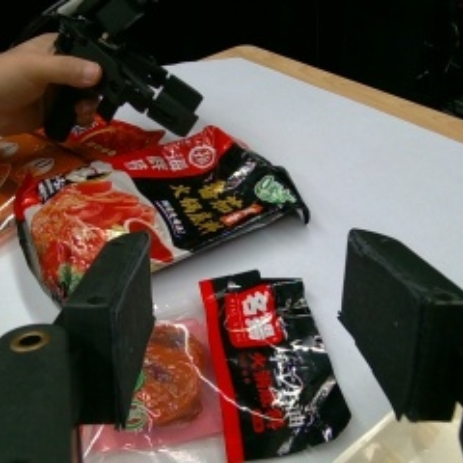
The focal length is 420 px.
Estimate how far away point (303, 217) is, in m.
0.325
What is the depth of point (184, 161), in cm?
38.9
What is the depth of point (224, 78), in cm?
56.4
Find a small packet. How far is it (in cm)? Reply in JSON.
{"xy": [284, 408], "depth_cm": 22.3}
